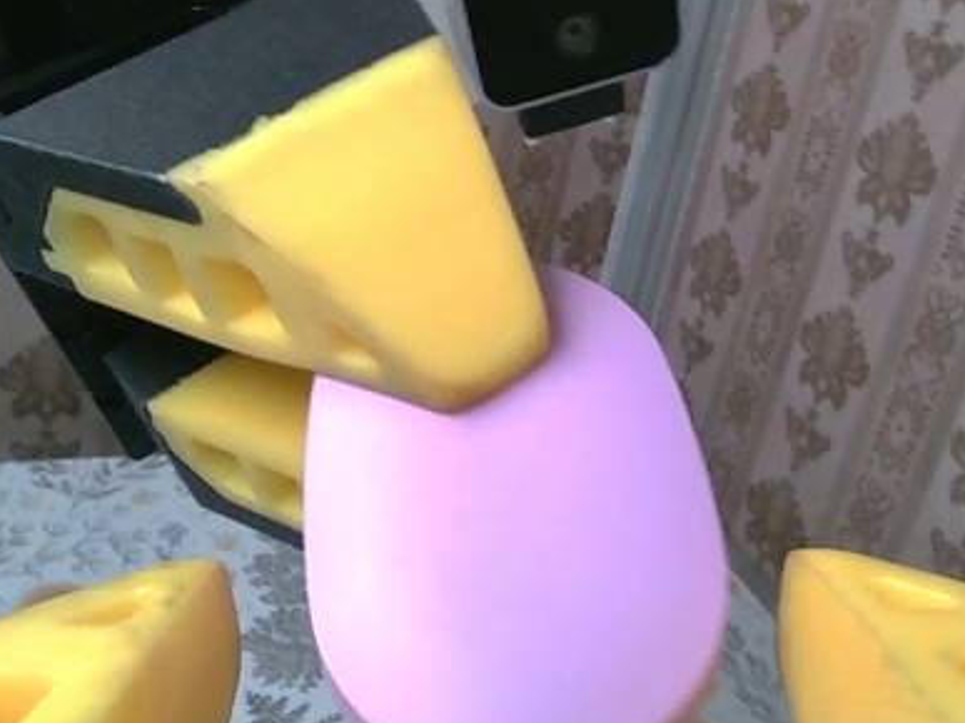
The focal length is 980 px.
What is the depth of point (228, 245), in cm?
10.1
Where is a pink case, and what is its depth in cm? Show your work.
Location: (522, 569)
Opposite edges: (315, 628), (712, 496)
Span in the image = sqrt((712 - 315)^2 + (628 - 496)^2) = 418 px
Actual span ≈ 3.8 cm
Depth = focal length * actual span / span in the image = 980 * 3.8 / 418 = 8.9 cm
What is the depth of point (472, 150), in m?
0.11
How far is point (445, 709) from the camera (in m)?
0.08
